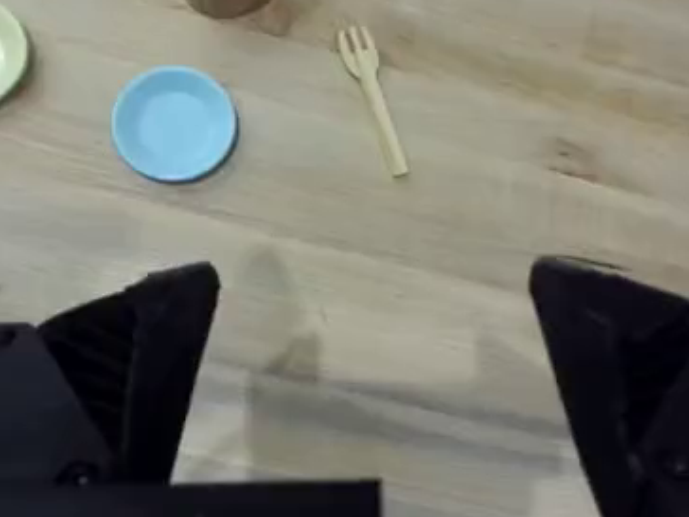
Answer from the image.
Query: I'd like the distance from the camera to pixel 555,69. Tell me briefly.
Result: It's roughly 497 millimeters from the lens.
Query: I'd like the distance from the camera to pixel 201,129. Tell me briefly.
Result: It's roughly 458 millimeters from the lens.
Query: I'd like the distance from the camera to pixel 438,375. Tell me briefly.
Result: It's roughly 450 millimeters from the lens.
Query: I'd like the distance from the camera to pixel 421,63. Tell me briefly.
Result: It's roughly 487 millimeters from the lens.
